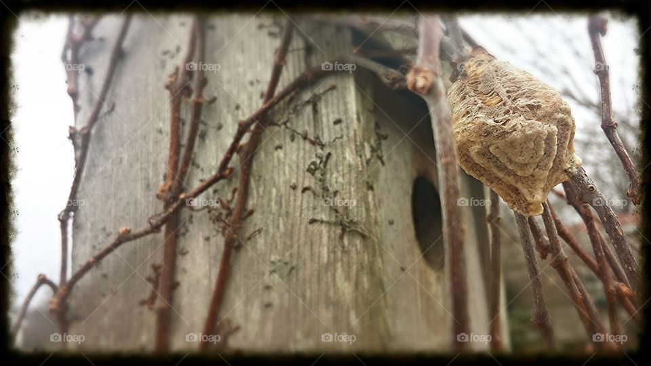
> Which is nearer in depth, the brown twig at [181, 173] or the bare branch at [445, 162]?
I'd say the bare branch.
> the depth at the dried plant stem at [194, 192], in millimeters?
247 mm from the camera.
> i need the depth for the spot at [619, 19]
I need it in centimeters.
Roughly 24.5 cm from the viewpoint.
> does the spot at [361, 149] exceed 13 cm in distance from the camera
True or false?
true
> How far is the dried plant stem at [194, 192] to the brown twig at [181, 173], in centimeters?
roughly 1.1 cm
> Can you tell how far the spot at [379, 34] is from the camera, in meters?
I'd estimate 0.260 m.
